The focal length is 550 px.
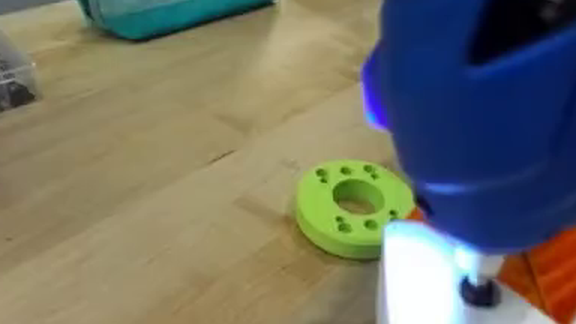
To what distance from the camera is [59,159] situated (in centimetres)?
42.9

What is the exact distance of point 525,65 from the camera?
69 mm

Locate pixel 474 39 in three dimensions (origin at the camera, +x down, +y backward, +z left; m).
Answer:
(-0.016, -0.070, -0.025)

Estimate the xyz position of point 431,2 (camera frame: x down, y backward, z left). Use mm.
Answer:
(-22, -73, -20)

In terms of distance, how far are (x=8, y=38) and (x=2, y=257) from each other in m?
0.282

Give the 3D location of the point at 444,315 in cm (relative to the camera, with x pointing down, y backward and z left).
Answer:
(2.7, -9.4, -2.8)

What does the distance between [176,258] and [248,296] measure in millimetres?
55

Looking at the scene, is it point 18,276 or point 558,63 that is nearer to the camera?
point 558,63

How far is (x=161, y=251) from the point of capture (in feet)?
1.198

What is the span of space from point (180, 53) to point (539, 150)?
0.520m

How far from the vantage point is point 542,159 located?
0.076 metres

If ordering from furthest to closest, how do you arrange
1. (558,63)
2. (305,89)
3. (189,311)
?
(305,89)
(189,311)
(558,63)

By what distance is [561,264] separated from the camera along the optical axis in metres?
0.099

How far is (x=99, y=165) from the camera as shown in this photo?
425mm

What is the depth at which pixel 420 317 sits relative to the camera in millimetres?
95

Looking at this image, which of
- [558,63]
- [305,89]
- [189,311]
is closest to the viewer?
[558,63]

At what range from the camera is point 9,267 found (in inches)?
13.72

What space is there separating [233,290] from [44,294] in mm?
106

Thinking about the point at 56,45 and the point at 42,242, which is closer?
the point at 42,242

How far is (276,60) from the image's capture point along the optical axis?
0.569m

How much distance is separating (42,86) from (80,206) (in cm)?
16.2

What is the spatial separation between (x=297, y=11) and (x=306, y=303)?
0.430 metres

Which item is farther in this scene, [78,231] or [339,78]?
[339,78]
